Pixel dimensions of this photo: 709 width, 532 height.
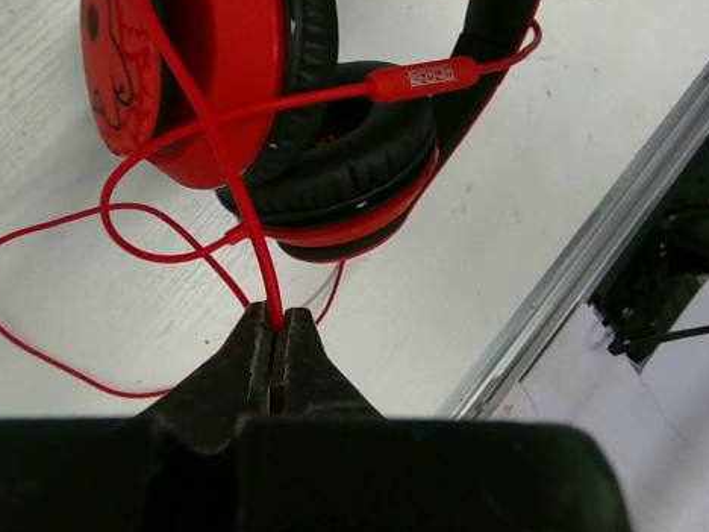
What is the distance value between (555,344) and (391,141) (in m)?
0.36

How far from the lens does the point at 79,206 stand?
0.32 m

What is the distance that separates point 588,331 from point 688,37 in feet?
0.87

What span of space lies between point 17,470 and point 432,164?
0.21 m

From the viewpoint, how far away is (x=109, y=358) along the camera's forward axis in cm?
34.6

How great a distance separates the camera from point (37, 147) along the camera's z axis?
30.8cm

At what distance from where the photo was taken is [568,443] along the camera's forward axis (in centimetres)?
3.5

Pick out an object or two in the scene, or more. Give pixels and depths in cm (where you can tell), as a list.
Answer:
- inline remote [432,75]: 18.1 cm
- thin red cord [228,173]
- red ear cups [241,52]: 15.6 cm

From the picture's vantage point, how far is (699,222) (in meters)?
0.52

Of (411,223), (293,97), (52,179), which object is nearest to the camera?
(293,97)

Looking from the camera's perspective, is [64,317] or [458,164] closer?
[64,317]

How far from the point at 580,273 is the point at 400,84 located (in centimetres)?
39.1

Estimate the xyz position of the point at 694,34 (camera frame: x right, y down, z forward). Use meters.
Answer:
(0.291, -0.199, 0.528)

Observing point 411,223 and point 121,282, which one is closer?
point 121,282

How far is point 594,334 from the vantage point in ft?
1.75

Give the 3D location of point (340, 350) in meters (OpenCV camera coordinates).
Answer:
(-0.011, 0.059, 0.420)

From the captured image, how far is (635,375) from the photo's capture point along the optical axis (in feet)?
1.88

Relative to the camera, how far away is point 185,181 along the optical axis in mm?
200
